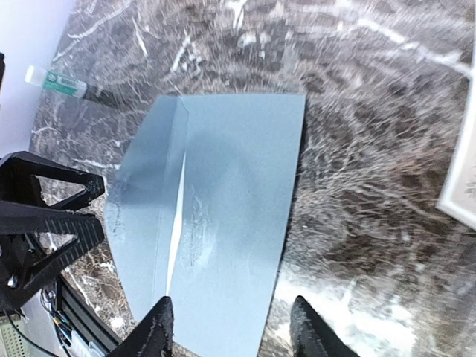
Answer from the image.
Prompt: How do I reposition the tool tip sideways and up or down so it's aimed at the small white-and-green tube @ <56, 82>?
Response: Left: 0.232 meters, up: 0.088 meters

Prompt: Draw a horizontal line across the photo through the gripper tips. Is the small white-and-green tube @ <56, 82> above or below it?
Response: Above

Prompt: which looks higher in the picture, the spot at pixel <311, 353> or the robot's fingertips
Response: The robot's fingertips

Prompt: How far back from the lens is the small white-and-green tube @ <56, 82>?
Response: 0.267 meters

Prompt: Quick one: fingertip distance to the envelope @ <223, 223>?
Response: 0.088 meters

